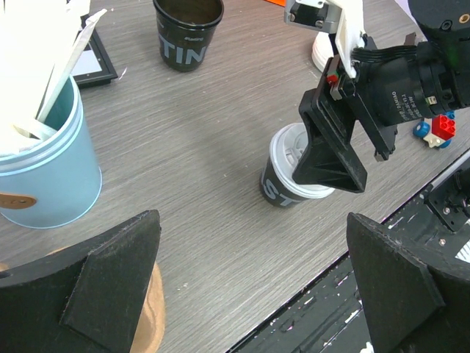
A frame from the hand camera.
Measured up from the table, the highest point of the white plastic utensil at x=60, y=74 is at 22 cm.
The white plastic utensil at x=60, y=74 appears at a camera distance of 23 cm.
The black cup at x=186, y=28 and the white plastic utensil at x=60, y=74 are 20 cm apart.
